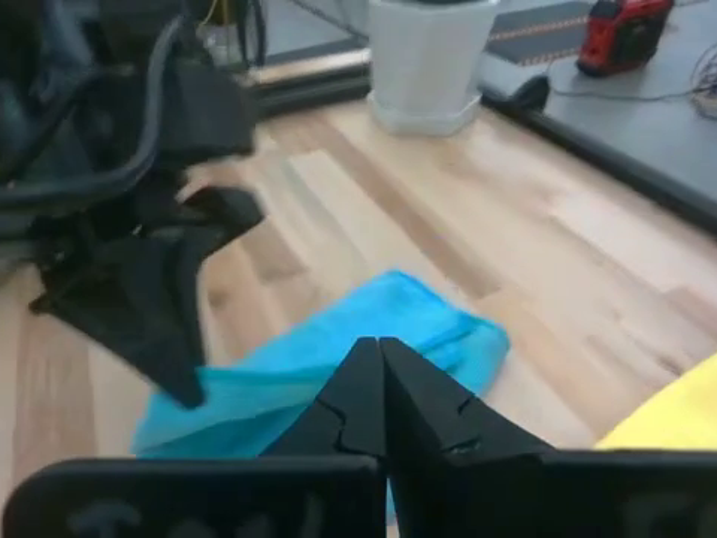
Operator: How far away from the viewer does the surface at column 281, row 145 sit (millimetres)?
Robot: That's 549 mm.
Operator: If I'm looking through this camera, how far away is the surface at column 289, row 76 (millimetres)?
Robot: I'd say 664 mm.
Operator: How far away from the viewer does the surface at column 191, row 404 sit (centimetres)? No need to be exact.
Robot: Looks like 21 cm.
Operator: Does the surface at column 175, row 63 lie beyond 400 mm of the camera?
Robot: no
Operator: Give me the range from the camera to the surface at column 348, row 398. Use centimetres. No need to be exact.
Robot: The camera is 7 cm from the surface at column 348, row 398.
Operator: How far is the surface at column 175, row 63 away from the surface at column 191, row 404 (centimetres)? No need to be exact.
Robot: Looks like 14 cm.
